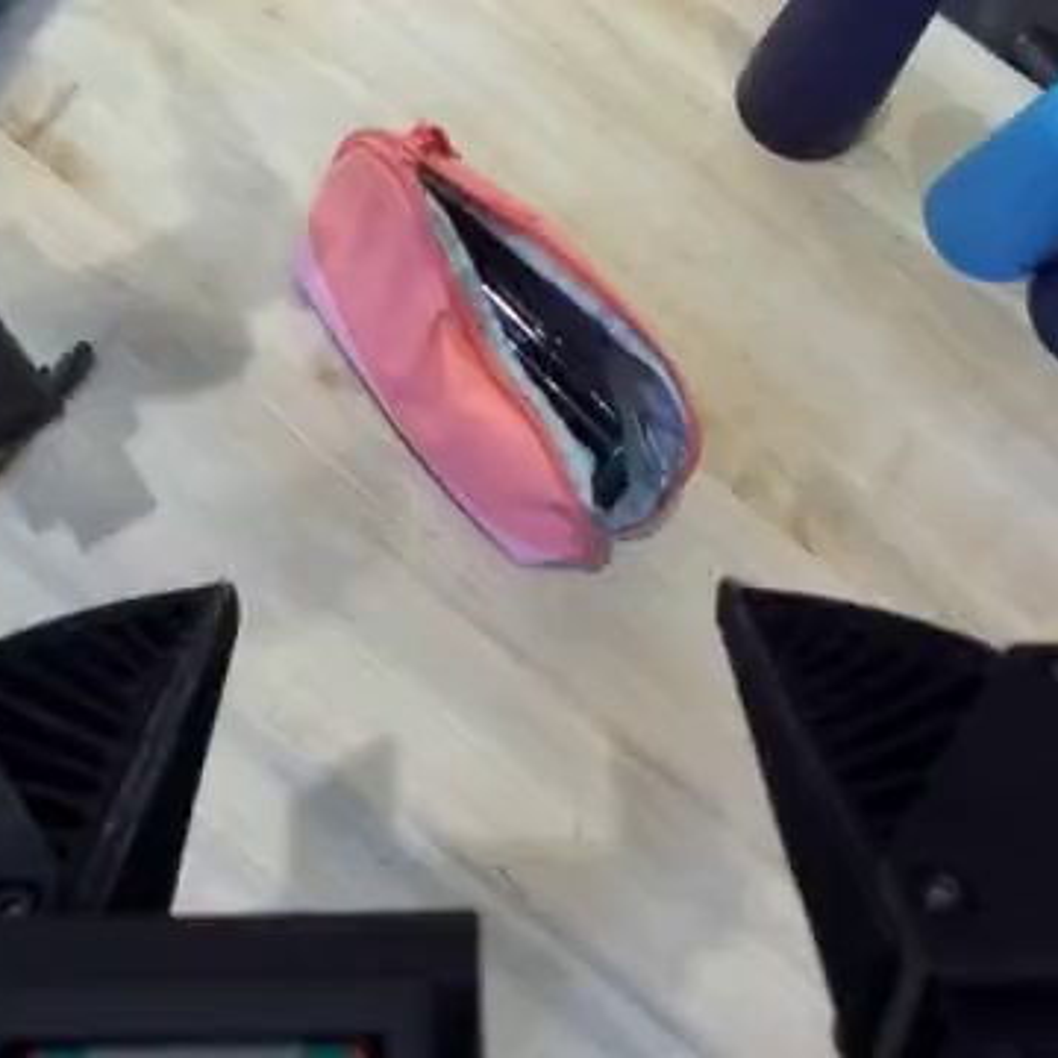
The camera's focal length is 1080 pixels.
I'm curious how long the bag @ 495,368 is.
about 22.5 centimetres
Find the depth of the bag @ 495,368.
about 47.3 centimetres
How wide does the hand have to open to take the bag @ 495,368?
about 11.9 centimetres
